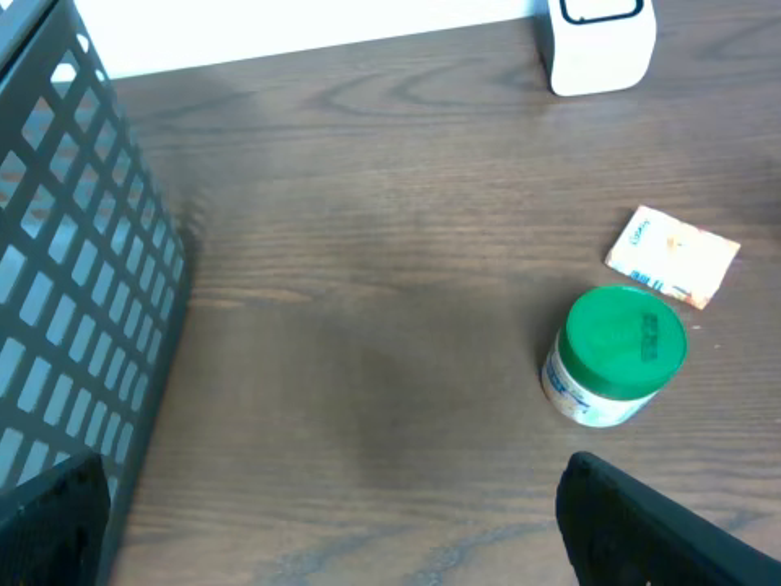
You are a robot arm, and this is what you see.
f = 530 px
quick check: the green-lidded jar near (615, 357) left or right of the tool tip Right
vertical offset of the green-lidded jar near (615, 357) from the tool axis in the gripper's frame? Down 9.4 centimeters
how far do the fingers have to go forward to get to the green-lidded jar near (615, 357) 18.6 centimeters
